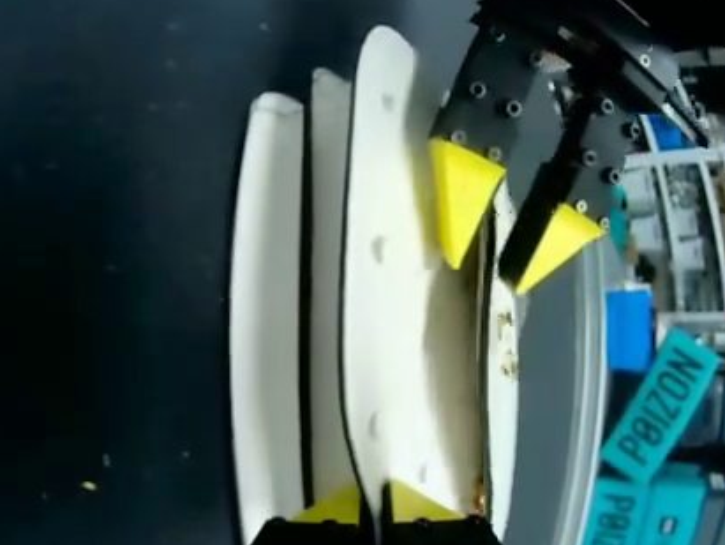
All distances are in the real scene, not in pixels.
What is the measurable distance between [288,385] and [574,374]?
45.8 cm

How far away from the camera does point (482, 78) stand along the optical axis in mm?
101

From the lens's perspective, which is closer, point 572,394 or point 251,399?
point 251,399

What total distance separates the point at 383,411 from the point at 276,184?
0.09 m

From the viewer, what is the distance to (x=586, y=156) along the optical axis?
0.10m

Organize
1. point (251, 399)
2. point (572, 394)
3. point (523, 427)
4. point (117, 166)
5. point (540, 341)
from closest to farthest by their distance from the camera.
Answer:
point (117, 166) < point (251, 399) < point (523, 427) < point (540, 341) < point (572, 394)

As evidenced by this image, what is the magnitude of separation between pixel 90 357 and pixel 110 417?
0.062ft

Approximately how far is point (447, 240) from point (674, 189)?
2.89 m

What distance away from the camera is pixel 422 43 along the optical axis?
247 millimetres

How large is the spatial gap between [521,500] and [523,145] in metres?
0.37

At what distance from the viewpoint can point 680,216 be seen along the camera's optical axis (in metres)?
1.88

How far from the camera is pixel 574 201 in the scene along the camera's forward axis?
0.345 feet

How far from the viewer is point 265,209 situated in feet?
0.44

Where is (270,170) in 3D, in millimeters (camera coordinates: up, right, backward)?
(40, -35, -139)

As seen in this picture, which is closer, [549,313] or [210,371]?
[210,371]

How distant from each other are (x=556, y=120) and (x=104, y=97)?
0.65 metres

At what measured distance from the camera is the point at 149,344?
10.2 cm

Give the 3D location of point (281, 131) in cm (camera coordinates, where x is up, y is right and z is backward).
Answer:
(5.9, -3.3, -14.4)

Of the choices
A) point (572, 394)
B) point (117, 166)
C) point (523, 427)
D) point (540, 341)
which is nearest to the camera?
point (117, 166)

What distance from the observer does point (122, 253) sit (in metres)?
0.10

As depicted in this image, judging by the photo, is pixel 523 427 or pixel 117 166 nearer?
pixel 117 166

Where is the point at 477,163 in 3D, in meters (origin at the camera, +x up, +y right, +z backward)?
(0.034, 0.034, -0.106)

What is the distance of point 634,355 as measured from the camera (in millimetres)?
673
